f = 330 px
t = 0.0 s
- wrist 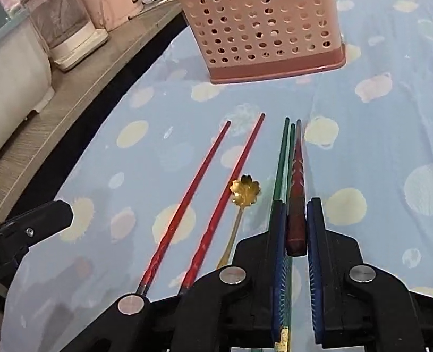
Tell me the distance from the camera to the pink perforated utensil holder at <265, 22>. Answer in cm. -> 34.9 centimetres.
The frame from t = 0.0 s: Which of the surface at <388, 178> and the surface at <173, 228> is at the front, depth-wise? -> The surface at <388, 178>.
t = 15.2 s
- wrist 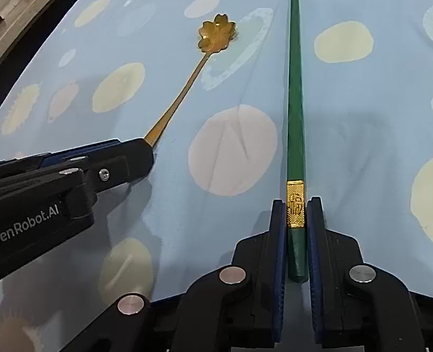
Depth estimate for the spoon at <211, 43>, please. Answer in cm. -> 20.2 centimetres.
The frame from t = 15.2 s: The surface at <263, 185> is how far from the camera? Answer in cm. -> 14.2 centimetres.
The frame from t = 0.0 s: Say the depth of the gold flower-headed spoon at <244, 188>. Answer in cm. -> 29.2 centimetres.
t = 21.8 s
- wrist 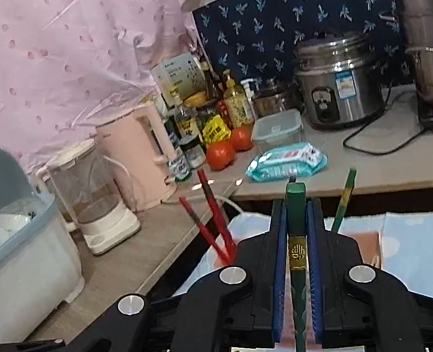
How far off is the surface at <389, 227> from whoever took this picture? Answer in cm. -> 51.1 centimetres.
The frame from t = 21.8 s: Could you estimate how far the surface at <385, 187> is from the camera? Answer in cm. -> 59.3 centimetres.
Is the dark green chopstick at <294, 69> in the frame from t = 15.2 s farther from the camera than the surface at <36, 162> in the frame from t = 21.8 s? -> No.
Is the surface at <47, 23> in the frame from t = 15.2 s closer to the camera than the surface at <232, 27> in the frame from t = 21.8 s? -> Yes.
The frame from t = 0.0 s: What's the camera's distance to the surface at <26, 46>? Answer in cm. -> 50.7 centimetres.
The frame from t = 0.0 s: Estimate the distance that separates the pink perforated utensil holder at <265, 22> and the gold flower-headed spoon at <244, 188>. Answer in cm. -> 19.8 centimetres.
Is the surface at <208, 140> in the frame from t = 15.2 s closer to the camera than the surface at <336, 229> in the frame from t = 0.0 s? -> Yes.
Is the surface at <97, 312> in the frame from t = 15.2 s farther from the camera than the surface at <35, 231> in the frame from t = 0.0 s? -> No.
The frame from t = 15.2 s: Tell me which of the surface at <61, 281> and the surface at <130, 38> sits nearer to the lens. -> The surface at <61, 281>.
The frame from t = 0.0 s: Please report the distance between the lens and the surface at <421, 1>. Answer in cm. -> 39.6 centimetres.
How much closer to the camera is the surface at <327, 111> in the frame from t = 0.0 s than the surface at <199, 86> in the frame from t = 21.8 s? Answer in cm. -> 100.5 centimetres.
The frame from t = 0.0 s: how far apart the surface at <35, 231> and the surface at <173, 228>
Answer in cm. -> 14.5 centimetres.
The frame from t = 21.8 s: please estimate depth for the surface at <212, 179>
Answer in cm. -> 94.5 centimetres.
